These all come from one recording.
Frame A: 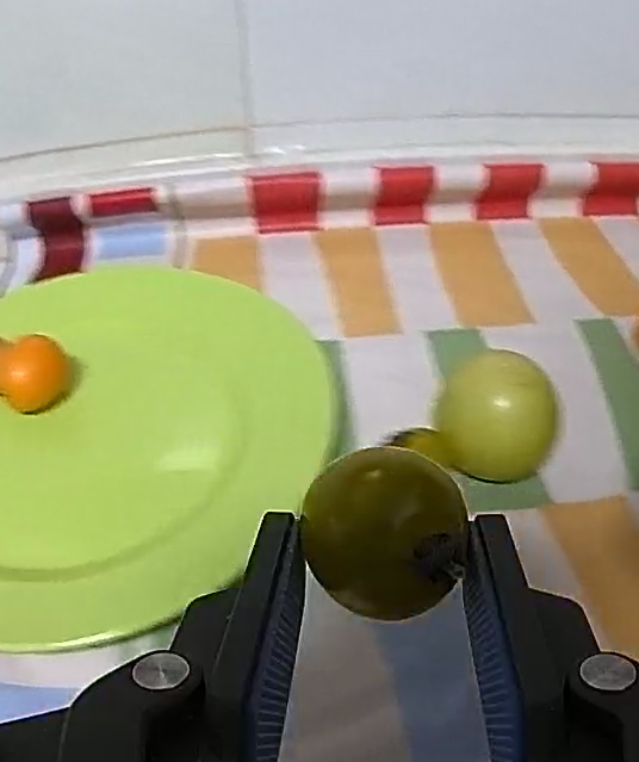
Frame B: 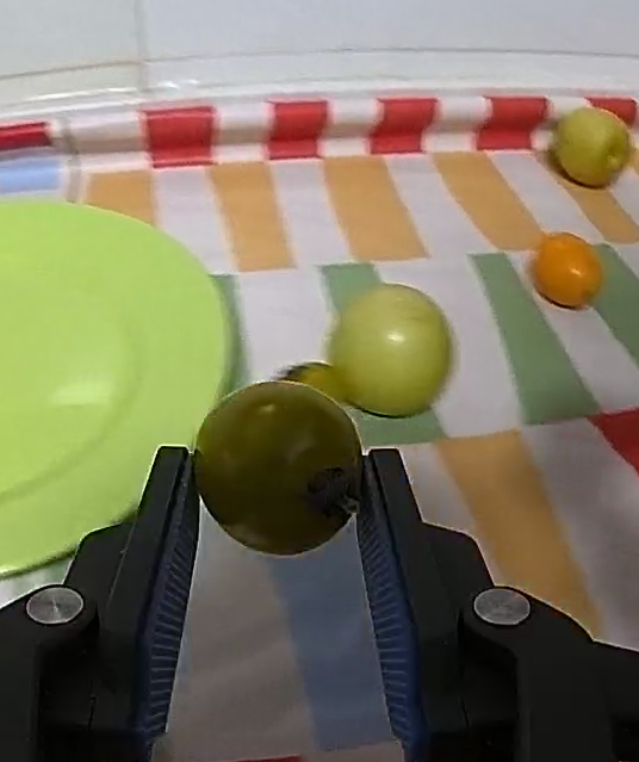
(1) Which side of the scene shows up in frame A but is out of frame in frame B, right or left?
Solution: Left
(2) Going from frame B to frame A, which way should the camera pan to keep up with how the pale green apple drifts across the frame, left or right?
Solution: Right
